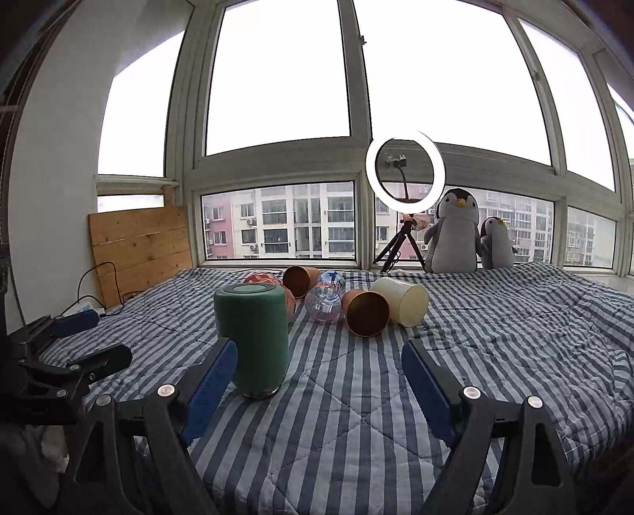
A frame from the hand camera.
### How far does the camera sit from the spot at pixel (488,334)? [centimeters] Number only.
32.4

### Figure out whether the spot at pixel (275,97) or the spot at pixel (326,366) is nearer the camera.
spot at pixel (326,366)

### Of the two, the spot at pixel (295,204) and the spot at pixel (368,140), which one is farther back?
spot at pixel (295,204)

### camera to the spot at pixel (398,169) distance pls
[centimeters] Number only.
67.6

### How far back from the lens is the spot at pixel (333,103)? [centimeters] Number only.
71.6

### How far is the spot at pixel (398,169) away from the spot at pixel (326,366)? [centimeters] Number only.
62.7

